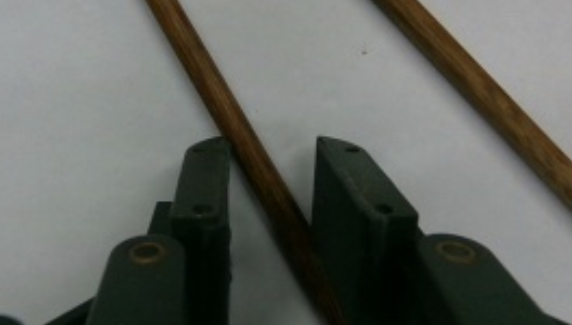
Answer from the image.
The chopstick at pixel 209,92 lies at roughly 4 in from the camera.
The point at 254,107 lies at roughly 4 in from the camera.
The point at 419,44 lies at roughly 4 in from the camera.
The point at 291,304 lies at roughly 4 in from the camera.
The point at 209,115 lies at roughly 4 in from the camera.
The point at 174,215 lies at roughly 3 in from the camera.
